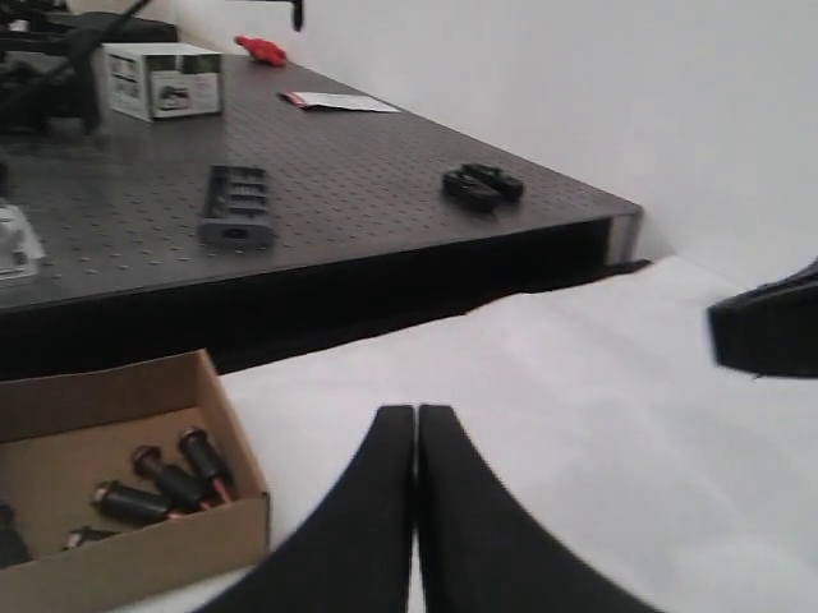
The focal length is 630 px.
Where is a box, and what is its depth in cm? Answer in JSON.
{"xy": [72, 428], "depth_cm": 43.1}
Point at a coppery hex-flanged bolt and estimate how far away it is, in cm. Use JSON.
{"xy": [177, 484], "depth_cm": 39.0}
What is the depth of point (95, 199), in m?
0.657
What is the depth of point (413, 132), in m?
1.140
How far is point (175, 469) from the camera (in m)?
0.403
